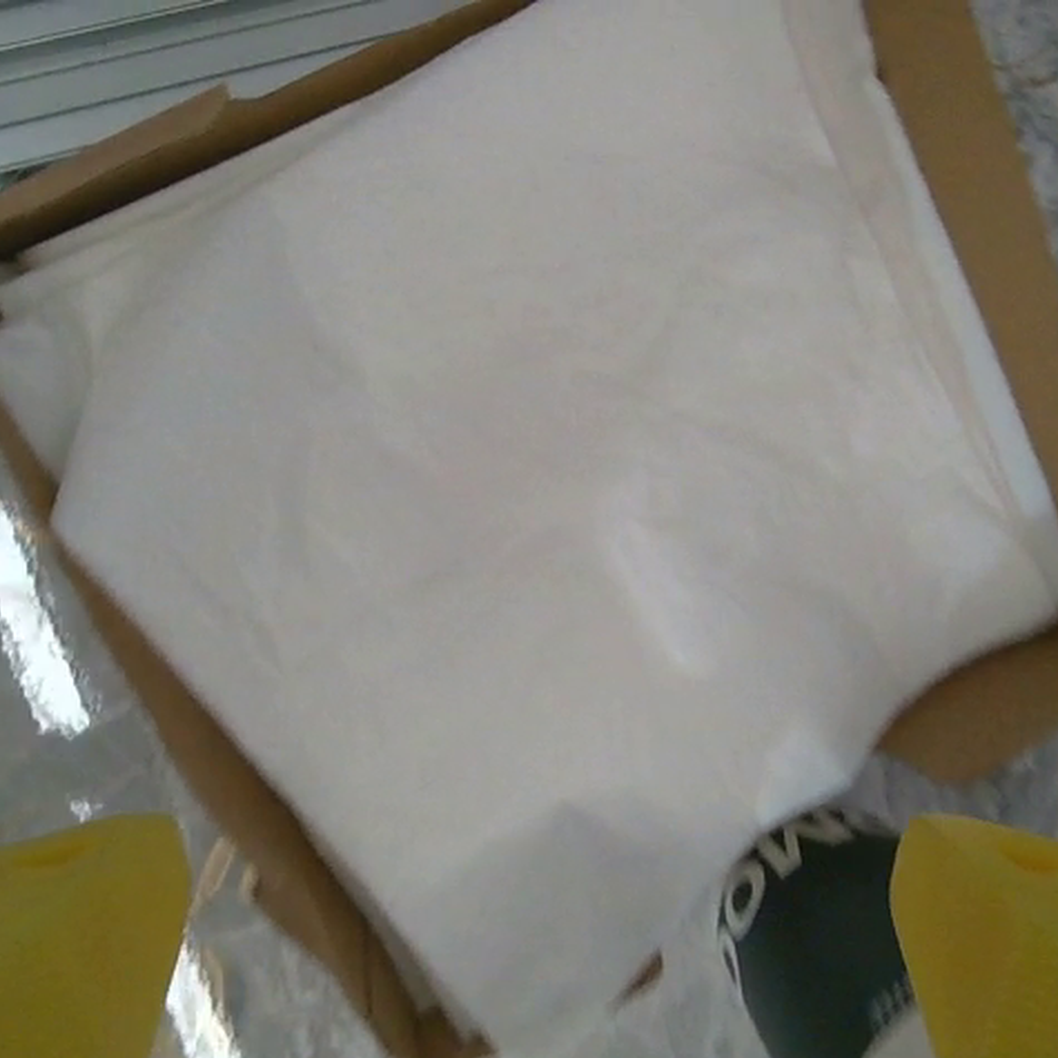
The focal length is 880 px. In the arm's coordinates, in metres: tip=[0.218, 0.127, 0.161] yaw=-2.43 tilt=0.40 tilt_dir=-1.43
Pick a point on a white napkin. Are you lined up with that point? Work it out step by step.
White napkin: pixel (529, 466)
Spot straight below the gripper: (432, 634)
Error right in the image ≈ 0.023 m
Error up in the image ≈ 0.038 m
Image right, in the arm's axes = (cos(yaw), sin(yaw)) = (cos(-2.43), sin(-2.43)) = (-0.757, -0.653)
Image up, in the arm's axes = (-sin(yaw), cos(yaw)) = (0.653, -0.757)
Move = error right * image right + error up * image up = 0.023 * (-0.757, -0.653) + 0.038 * (0.653, -0.757) = (0.007, -0.044) m
Goal = tip + move = (0.218, 0.127) + (0.007, -0.044) = (0.225, 0.083) m
Distance to move = sqrt(0.007^2 + (-0.044)^2) = 0.045 m
Lined up (within 0.02 m)? 0.045 >= 0.02, so no
